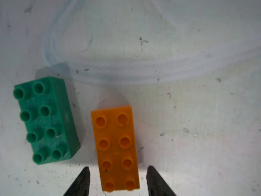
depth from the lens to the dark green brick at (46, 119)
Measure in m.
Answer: Roughly 0.089 metres from the viewpoint.
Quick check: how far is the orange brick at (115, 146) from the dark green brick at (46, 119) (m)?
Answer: My estimate is 0.059 metres.
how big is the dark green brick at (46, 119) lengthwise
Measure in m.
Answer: It's 0.063 metres long.
